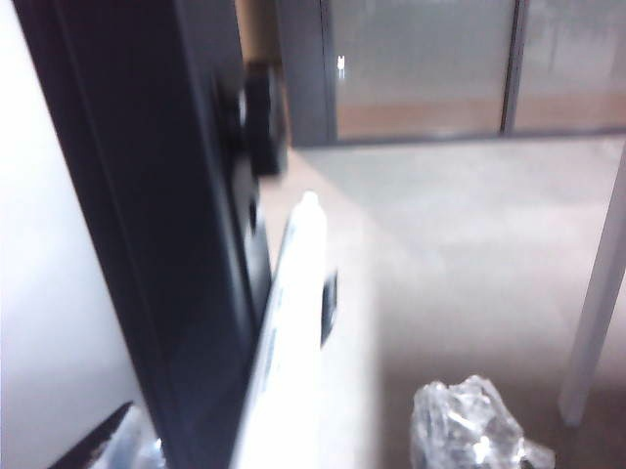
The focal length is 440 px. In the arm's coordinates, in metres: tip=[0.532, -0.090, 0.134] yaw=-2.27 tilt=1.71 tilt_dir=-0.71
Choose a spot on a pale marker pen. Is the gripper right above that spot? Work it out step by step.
Pale marker pen: pixel (289, 314)
Going straight down, the gripper lands at: (277, 406)
Error right in the image ≈ 0.002 m
Error up in the image ≈ 0.020 m
Image right, in the arm's axes = (cos(yaw), sin(yaw)) = (cos(-2.27), sin(-2.27)) = (-0.644, -0.765)
Image up, in the arm's axes = (-sin(yaw), cos(yaw)) = (0.765, -0.644)
Move = error right × image right + error up × image up = 0.002 × (-0.644, -0.765) + 0.020 × (0.765, -0.644) = (0.014, -0.014) m
New position = tip + move = (0.532, -0.090) + (0.014, -0.014) = (0.546, -0.104) m
Length of the move = √(0.014² + (-0.014)²) = 0.01980 m
Lined up (within 0.02 m)? 0.01980 < 0.02, so yes
